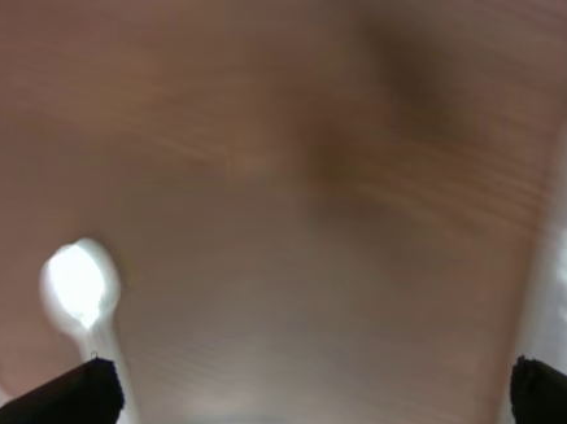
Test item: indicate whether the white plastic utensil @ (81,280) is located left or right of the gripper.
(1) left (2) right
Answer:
1
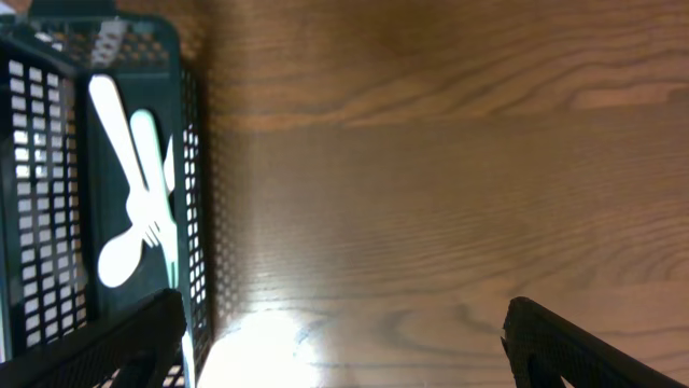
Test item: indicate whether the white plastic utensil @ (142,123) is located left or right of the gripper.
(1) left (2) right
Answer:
1
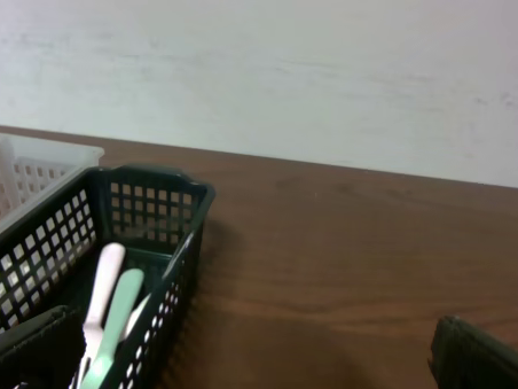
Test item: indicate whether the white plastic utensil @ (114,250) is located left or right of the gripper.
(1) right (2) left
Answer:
2
